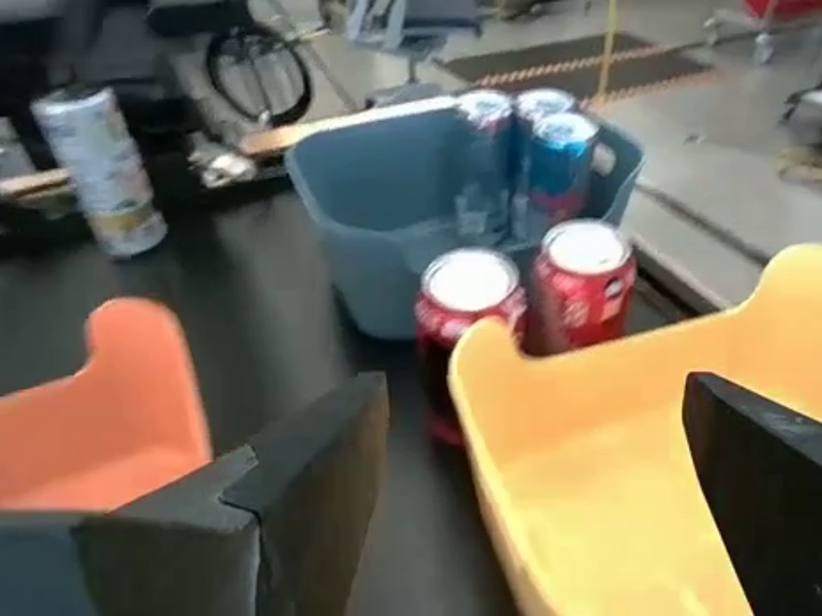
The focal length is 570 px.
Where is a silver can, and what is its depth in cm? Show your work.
Location: (101, 165)
Opposite edges: (66, 89), (147, 250)
Size in pixels = √((147 − 66)² + (250 − 89)²) = 180 px
Actual size ≈ 15.4 cm
Depth = focal length × actual size ÷ size in pixels = 570 × 15.4 ÷ 180 = 48.8 cm
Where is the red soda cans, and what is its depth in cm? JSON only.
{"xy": [516, 324], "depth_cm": 33.3}
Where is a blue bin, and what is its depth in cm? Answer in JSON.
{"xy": [420, 209], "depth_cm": 58.5}
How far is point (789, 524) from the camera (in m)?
0.07
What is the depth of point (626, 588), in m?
0.31
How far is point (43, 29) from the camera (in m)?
0.77
